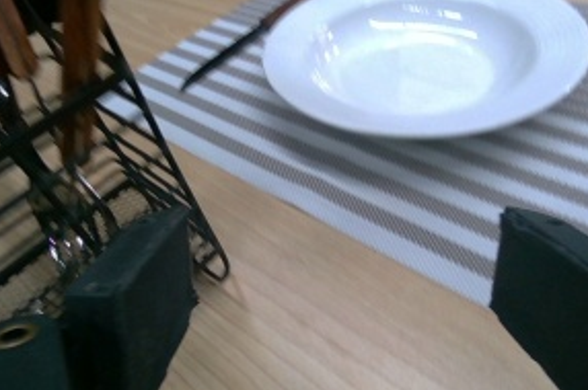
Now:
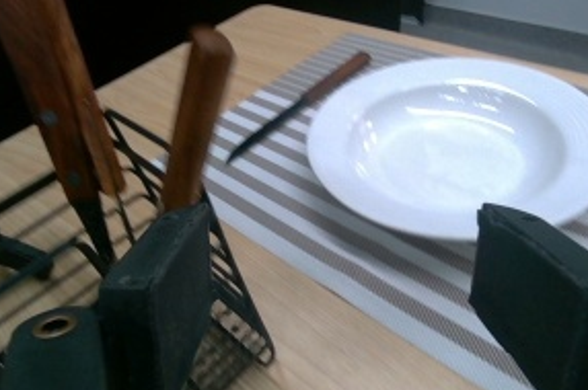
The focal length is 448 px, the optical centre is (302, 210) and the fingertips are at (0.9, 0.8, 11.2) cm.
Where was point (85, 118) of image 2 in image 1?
out of view
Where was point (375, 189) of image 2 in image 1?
[339, 104]
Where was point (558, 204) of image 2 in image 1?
[525, 100]
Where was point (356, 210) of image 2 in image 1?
[321, 125]
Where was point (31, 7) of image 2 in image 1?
out of view
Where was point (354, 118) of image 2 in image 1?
[314, 33]
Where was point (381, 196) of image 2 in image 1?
[346, 109]
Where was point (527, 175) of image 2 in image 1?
[495, 80]
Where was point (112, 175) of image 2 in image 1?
[20, 52]
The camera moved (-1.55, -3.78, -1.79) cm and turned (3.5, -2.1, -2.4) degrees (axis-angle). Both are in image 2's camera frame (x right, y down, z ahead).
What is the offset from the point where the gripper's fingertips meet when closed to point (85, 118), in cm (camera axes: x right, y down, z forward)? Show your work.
Same point in image 1: out of view, so can't triangulate
Estimated depth ≈ 18.3 cm
Right of the camera = (x − centre x) × depth ÷ focal length = (85 − 302) × 18.3 ÷ 448 = -8.9 cm
Down from the camera = (y − centre y) × depth ÷ focal length = (118 − 210) × 18.3 ÷ 448 = -3.8 cm
From the fingertips = (right, down, depth) − fingertips = (-8.9, -3.8, 18.3) − (0.9, 0.8, 11.2) = (-9.8, -4.6, 7.1) cm
Between the fingers? no
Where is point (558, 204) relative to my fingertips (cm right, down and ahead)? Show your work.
Same point in image 1: (525, 100)
Lens distortion: small
Corrected for the turn = (525, 100) rotated by (-3.5, 2.1, 2.4) degrees = (547, 137)
Shift in y = 137 − 204 = -67 px
Pixels from centre = 137 − 210 = -73 px
Depth = (focal length × move down − pixels from centre × move ahead) ÷ shift = (448 × (-3.78) − (-73) × (-1.79)) ÷ (-67) = (-1693.44 − 130.67) ÷ (-67) = -1824.11 ÷ (-67) = 27.2 cm
Right of the camera ≈ 15.7 cm
Down from the camera ≈ -0.4 cm
From the fingertips = (right, down, depth) − fingertips = (15.7, -0.4, 27.2) − (0.9, 0.8, 11.2) = (14.8, -1.2, 16.0) cm
Between the fingers? no
